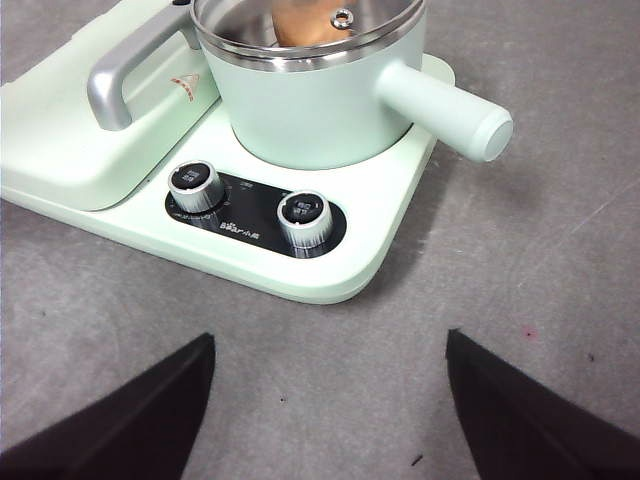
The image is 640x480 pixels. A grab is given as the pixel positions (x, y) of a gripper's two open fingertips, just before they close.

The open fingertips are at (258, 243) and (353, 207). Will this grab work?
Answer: Yes

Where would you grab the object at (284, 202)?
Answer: [[265, 233], [346, 215]]

